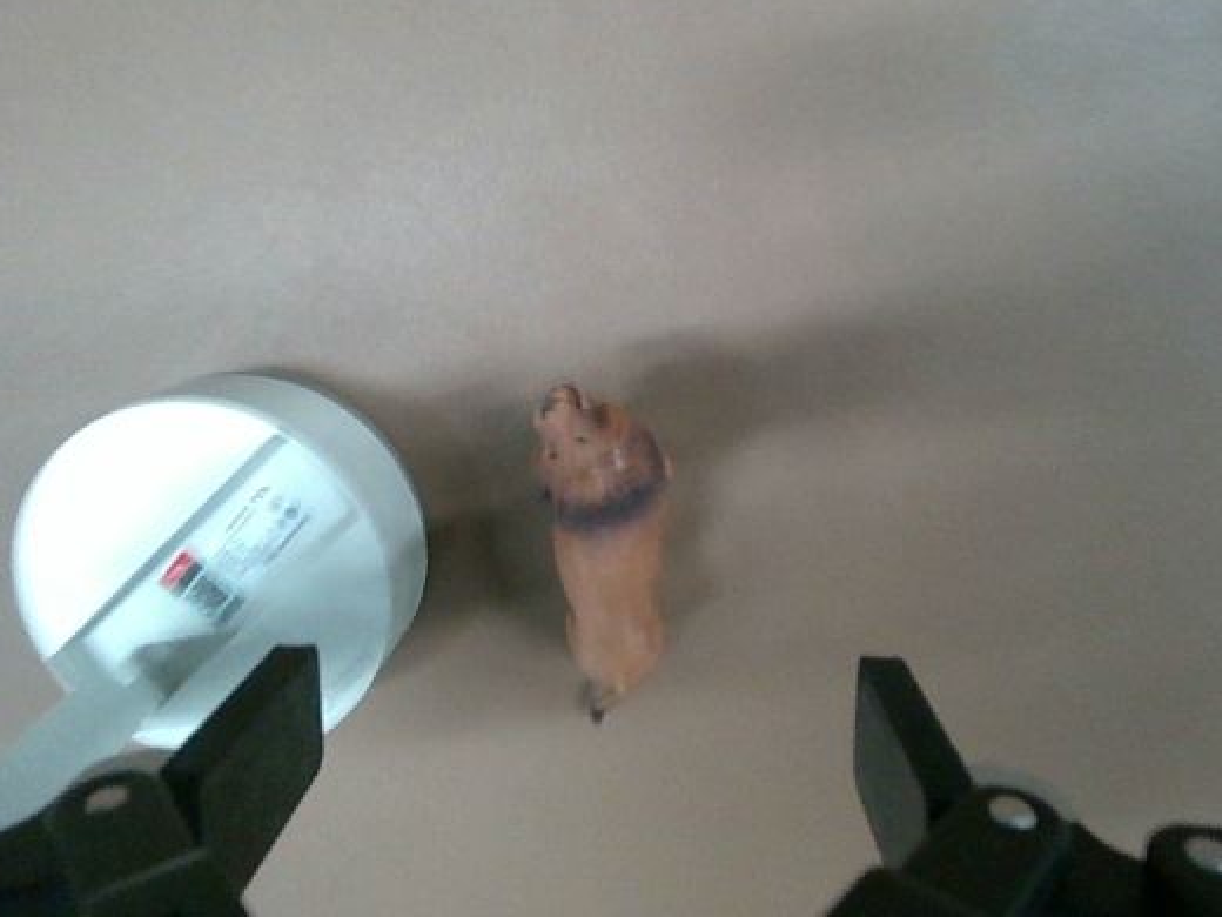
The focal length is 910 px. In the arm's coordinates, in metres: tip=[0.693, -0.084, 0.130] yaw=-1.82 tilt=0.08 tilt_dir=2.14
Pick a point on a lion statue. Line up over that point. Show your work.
Lion statue: pixel (605, 553)
Spot straight below the gripper: (622, 563)
Offset right in the image ≈ -0.004 m
Offset up in the image ≈ 0.004 m
Image right, in the arm's axes = (cos(yaw), sin(yaw)) = (cos(-1.82), sin(-1.82)) = (-0.247, -0.969)
Image up, in the arm's axes = (-sin(yaw), cos(yaw)) = (0.969, -0.247)
Move = offset right * image right + offset up * image up = -0.004 * (-0.247, -0.969) + 0.004 * (0.969, -0.247) = (0.005, 0.003) m
New position = tip + move = (0.693, -0.084) + (0.005, 0.003) = (0.698, -0.081) m
Distance to move = sqrt(0.005^2 + 0.003^2) = 0.006 m
Lined up before the move (within 0.02 m)? 0.006 < 0.02, so yes
